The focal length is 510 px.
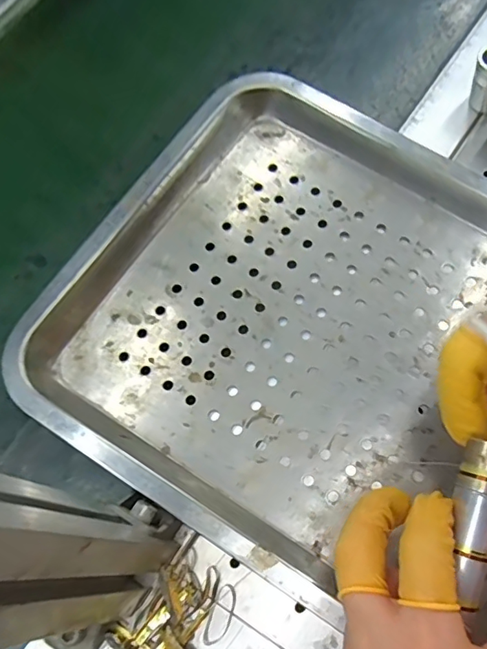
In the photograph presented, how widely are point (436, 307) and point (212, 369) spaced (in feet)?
0.44

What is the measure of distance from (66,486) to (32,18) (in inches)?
14.12

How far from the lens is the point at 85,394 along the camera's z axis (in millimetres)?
299

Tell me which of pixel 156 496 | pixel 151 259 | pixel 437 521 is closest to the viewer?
pixel 437 521

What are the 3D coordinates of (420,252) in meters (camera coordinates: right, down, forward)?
(0.109, -0.041, 0.307)

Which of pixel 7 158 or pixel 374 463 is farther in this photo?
pixel 7 158

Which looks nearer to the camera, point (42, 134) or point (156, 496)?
point (156, 496)

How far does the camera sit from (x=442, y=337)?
0.28 metres

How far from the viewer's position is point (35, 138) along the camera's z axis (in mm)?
403

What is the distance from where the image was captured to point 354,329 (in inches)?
11.45

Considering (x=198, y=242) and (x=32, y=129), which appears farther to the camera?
(x=32, y=129)

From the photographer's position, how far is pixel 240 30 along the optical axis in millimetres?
421

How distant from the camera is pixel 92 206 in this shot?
0.37 m

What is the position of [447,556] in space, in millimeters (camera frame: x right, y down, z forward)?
(69, 79, 153)

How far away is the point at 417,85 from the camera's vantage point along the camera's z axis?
37.3 cm

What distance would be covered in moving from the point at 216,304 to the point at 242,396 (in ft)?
0.19

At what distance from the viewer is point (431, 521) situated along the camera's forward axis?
0.17 m

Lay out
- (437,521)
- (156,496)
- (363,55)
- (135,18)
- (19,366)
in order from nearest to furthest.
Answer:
(437,521)
(156,496)
(19,366)
(363,55)
(135,18)

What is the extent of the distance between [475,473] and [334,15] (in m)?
0.37

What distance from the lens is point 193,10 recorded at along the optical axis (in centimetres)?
43.7

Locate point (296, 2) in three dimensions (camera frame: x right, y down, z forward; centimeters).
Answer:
(4.7, -23.4, 43.2)

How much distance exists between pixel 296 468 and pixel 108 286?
15.5 cm

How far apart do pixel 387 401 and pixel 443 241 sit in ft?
0.36
